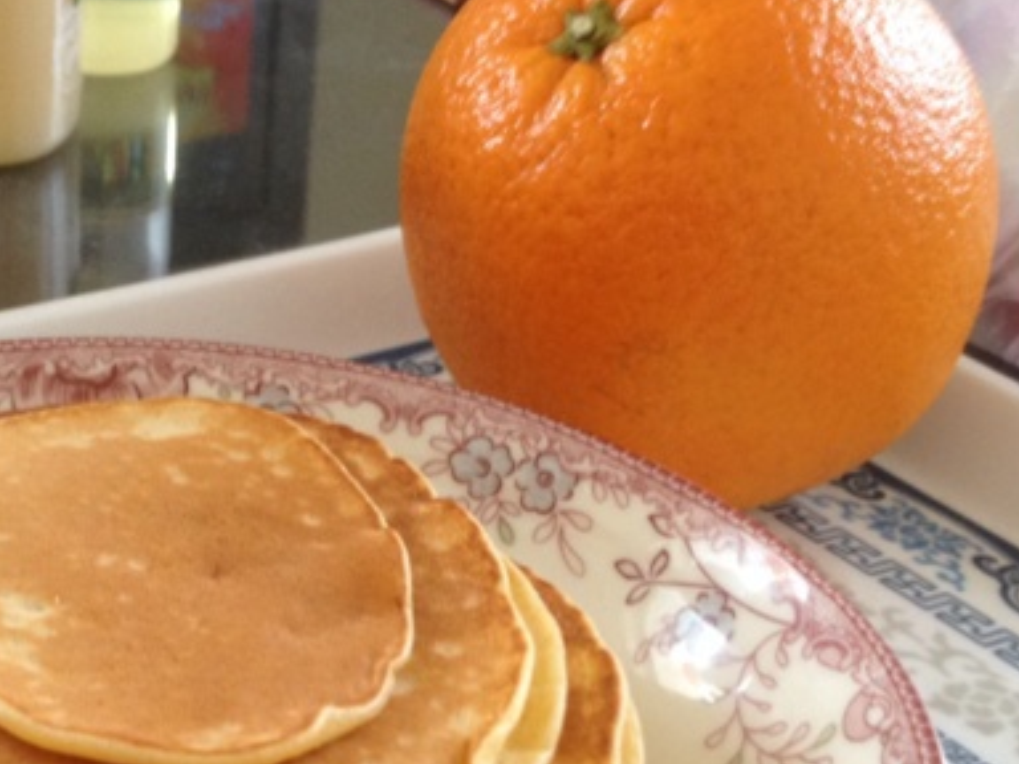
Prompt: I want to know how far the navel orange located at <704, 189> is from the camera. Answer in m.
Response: I'd say 0.422 m.

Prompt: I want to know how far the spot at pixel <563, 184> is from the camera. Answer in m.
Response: I'd say 0.429 m.

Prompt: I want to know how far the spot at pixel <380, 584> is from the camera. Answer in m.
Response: I'd say 0.372 m.

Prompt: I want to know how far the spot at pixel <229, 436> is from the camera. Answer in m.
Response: I'd say 0.400 m.

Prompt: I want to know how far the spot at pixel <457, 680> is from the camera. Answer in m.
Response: I'd say 0.366 m.

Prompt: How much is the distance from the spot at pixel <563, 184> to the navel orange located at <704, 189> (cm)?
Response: Just about 2.2 cm.

